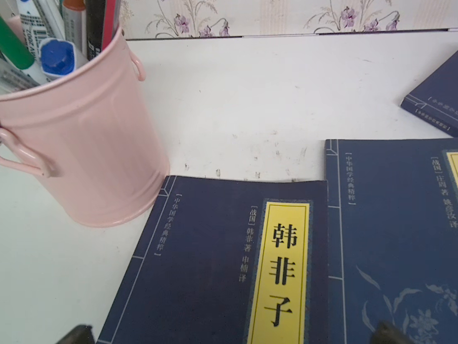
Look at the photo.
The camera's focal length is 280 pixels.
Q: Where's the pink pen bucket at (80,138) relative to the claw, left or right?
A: Left
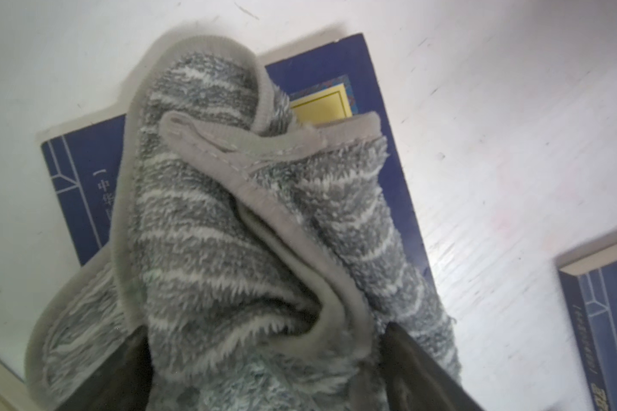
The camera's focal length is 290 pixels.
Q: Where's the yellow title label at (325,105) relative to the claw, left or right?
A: Right
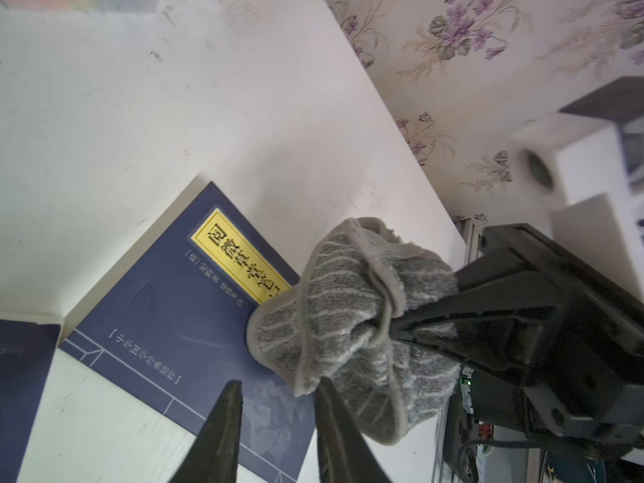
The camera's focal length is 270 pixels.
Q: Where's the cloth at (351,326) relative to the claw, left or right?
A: Right
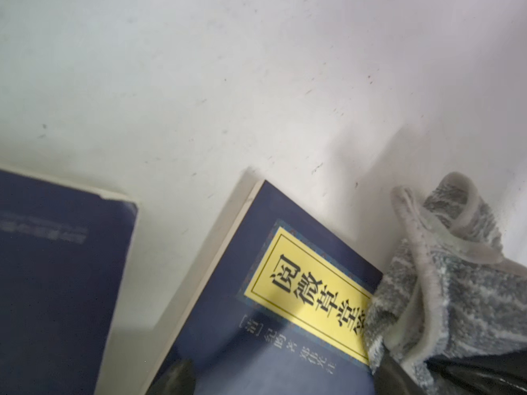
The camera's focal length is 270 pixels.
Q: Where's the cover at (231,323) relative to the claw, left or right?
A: Left
